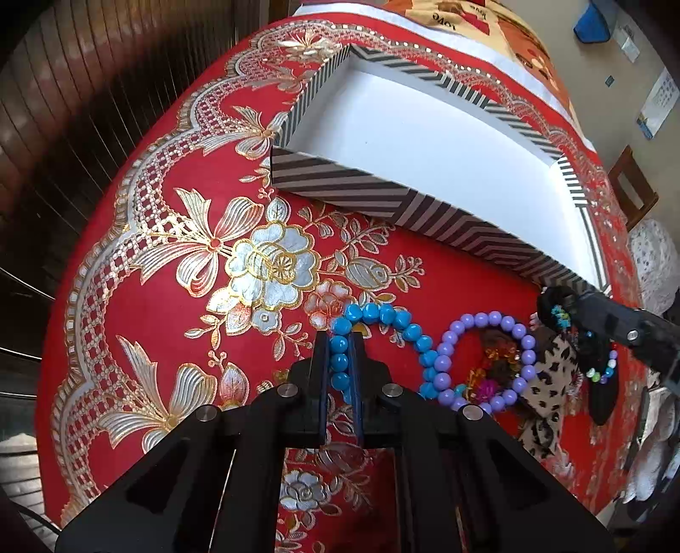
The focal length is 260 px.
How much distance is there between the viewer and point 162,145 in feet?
0.528

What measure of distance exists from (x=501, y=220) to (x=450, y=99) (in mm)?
178

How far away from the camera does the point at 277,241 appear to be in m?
0.148

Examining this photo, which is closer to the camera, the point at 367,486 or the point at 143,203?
the point at 367,486

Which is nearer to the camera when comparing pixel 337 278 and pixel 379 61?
pixel 337 278

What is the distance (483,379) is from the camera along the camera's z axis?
12.7cm

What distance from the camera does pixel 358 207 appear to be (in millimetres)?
155

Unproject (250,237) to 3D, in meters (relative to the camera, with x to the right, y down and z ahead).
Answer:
(-0.050, -0.025, 0.147)

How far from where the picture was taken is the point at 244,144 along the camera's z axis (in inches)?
6.77

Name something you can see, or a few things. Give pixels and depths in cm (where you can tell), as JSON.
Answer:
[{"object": "blue bead bracelet", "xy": [385, 314]}, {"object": "purple bead bracelet", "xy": [489, 317]}, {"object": "striped box", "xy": [361, 191], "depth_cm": 14.0}, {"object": "chair", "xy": [633, 191]}]

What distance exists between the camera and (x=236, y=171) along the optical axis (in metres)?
0.162

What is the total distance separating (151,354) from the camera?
113 millimetres

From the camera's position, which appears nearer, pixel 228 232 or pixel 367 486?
pixel 367 486

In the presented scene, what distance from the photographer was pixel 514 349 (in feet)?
0.412

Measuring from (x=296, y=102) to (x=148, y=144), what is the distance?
13.6 cm

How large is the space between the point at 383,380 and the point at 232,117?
0.227 metres

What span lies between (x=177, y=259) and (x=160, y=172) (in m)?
0.079

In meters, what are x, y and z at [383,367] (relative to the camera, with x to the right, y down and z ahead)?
(0.018, 0.033, 0.093)
